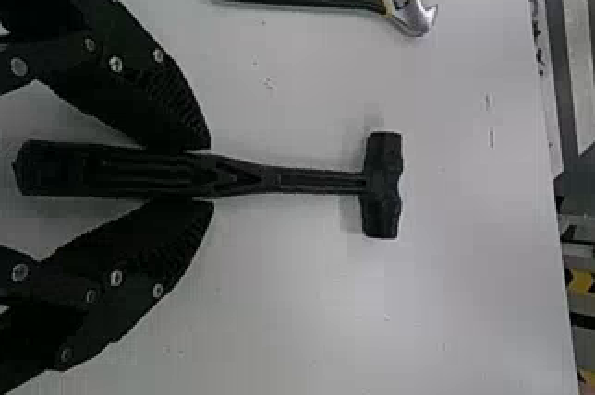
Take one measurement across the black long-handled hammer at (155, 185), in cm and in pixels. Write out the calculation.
Actual size ~ 18.3 cm
Edges: (19, 185), (398, 185)
Size in the image = 398 - 19 = 379 px
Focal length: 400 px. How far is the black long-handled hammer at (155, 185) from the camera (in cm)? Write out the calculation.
Distance = focal length * actual size / size in the image = 400 * 18.3 / 379 = 19.3 cm
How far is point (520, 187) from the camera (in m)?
0.39
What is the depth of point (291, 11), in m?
0.22
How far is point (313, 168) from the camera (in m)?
0.23
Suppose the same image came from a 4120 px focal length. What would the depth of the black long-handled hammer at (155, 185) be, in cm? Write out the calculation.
Distance = focal length * actual size / size in the image = 4120 * 18.3 / 379 = 198.9 cm
